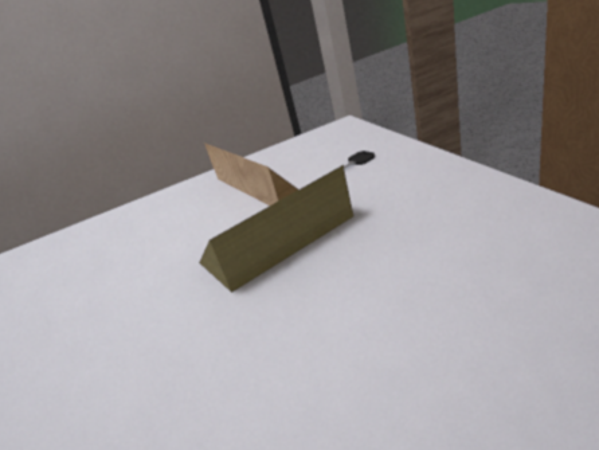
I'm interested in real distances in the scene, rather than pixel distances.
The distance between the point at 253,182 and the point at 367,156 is 11.8 centimeters.
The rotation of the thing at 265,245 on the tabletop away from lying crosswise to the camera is 36°.
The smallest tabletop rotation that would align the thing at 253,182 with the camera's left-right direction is 54°.
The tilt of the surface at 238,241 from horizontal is 90°.
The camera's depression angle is 30°.
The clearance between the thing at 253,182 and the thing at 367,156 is 3.4 centimeters.
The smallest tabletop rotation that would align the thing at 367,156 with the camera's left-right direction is 39°.
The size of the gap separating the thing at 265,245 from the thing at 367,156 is 3.9 centimeters.
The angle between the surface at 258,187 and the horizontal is 90°.
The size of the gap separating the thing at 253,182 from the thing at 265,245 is 0.4 centimeters.
